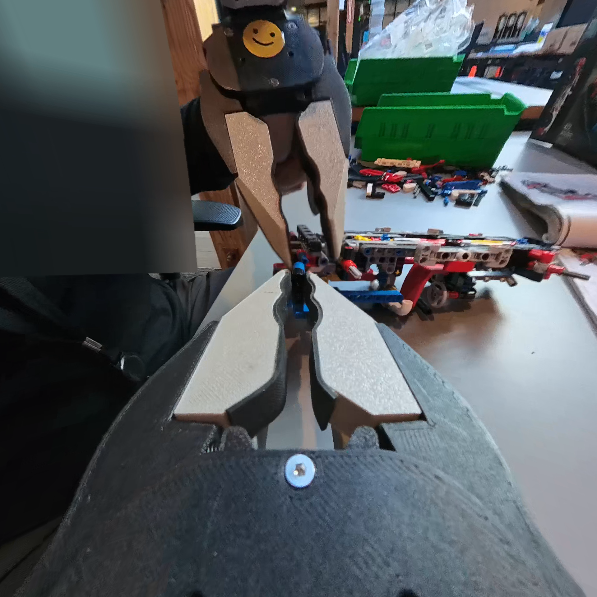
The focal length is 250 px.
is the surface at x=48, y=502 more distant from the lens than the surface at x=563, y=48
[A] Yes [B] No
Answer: [B] No
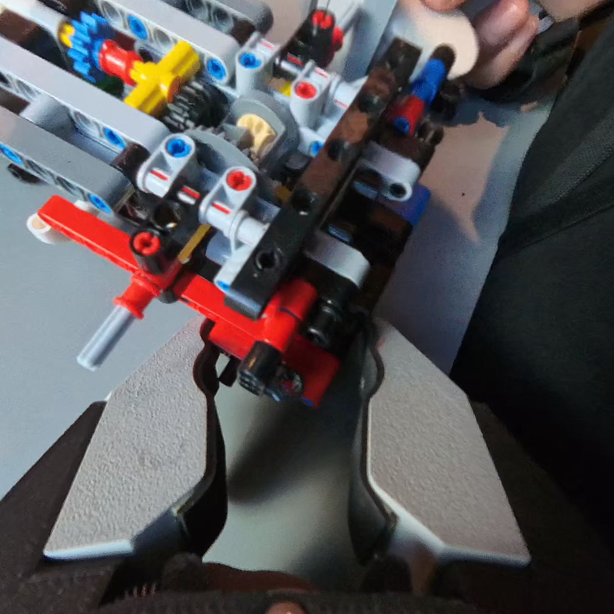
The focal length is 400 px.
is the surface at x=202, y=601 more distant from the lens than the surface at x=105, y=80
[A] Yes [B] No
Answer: [B] No
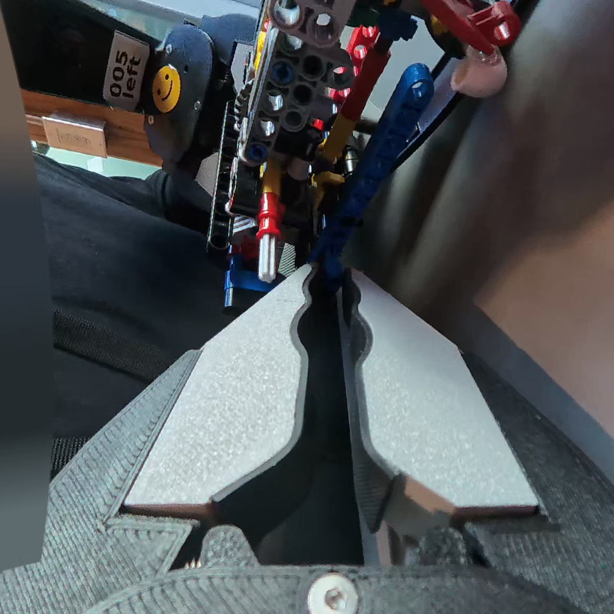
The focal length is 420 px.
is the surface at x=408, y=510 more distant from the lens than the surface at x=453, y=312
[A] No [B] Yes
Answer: [A] No
